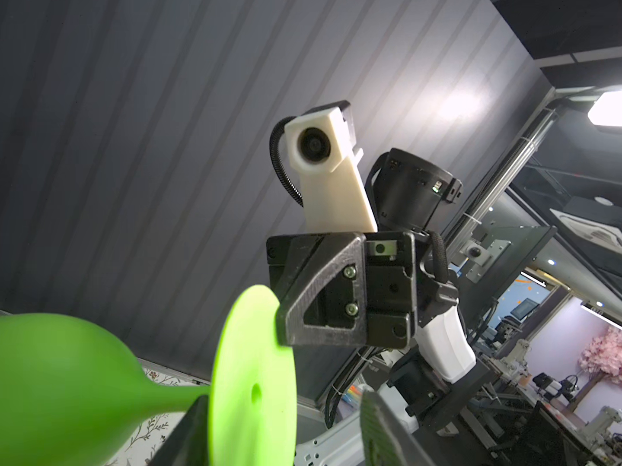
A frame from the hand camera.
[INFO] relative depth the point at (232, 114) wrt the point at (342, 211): 0.333 metres
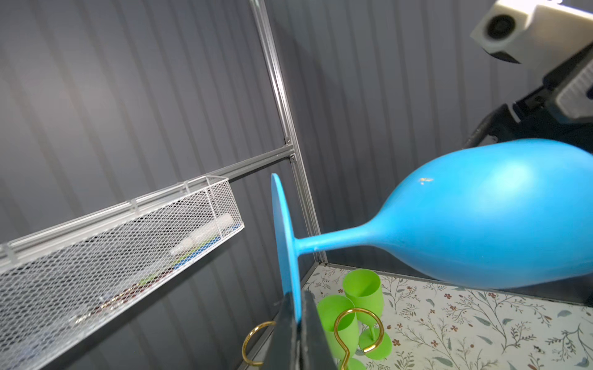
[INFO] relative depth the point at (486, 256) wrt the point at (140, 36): -0.321 metres
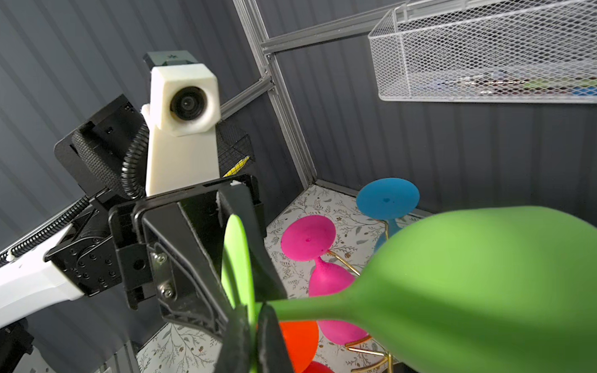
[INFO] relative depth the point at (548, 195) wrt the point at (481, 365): 0.457 metres
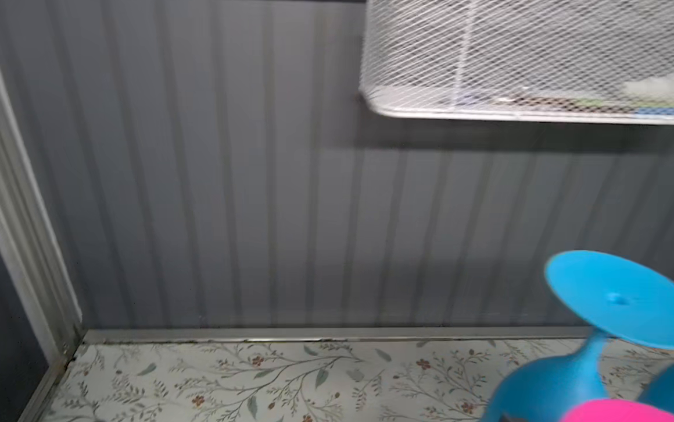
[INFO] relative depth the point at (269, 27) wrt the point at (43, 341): -0.117 metres
